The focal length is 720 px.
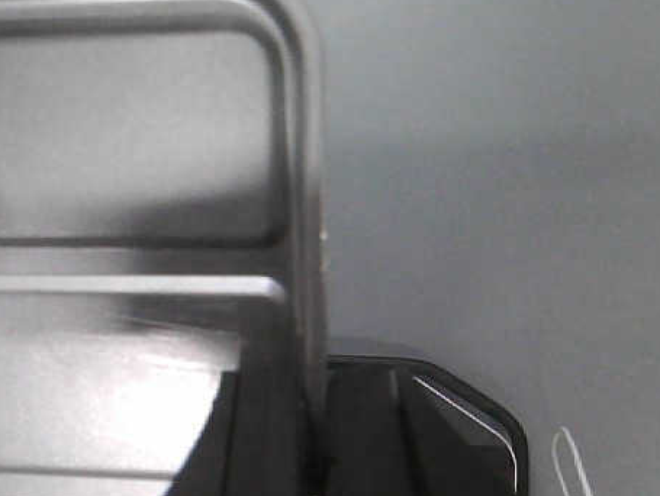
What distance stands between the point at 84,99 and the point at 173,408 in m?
0.06

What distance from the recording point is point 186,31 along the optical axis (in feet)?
0.42

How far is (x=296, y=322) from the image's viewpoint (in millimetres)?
124

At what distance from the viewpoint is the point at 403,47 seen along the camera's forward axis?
959mm

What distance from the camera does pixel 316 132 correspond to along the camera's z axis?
0.12 m

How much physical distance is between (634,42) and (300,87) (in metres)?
0.91

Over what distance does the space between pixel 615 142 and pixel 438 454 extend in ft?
2.87

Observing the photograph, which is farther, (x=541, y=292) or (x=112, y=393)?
(x=541, y=292)

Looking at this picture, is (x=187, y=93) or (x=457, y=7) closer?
(x=187, y=93)

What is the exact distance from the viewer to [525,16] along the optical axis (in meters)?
0.93

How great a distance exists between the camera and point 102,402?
14.8 centimetres

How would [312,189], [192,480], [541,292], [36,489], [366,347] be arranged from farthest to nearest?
[366,347] > [541,292] > [36,489] > [312,189] > [192,480]

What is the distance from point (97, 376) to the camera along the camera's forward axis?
14.7 centimetres

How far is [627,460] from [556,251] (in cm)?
30.6

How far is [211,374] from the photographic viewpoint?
0.466 feet

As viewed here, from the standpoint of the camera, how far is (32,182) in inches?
5.43

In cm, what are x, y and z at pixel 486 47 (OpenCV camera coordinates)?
(20.0, -25.8, 92.7)

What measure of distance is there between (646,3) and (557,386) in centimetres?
50.6

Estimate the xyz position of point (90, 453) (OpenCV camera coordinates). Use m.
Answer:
(-0.050, 0.043, 0.152)

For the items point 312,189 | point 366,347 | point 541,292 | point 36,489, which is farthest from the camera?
point 366,347

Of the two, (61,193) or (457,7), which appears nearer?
(61,193)

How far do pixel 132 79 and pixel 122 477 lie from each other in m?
0.08

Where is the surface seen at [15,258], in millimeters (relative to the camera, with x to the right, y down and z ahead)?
(-62, 2, 141)
